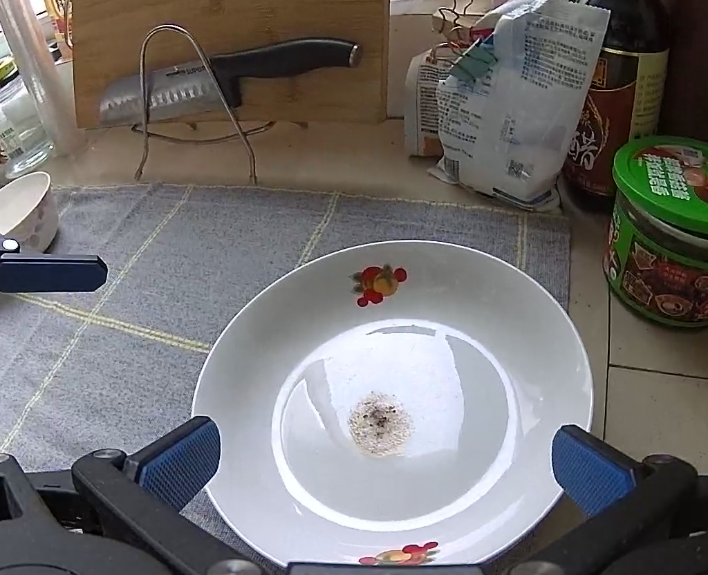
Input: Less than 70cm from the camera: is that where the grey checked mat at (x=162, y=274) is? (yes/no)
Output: Yes
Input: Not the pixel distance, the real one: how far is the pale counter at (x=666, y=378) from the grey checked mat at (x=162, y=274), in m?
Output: Roughly 0.348m
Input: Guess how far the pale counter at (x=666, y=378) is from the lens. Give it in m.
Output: Roughly 0.244m
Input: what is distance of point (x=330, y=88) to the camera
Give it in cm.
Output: Roughly 37.5cm
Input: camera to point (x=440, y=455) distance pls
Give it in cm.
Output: Roughly 23.0cm
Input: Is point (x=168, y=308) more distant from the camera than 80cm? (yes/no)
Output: No
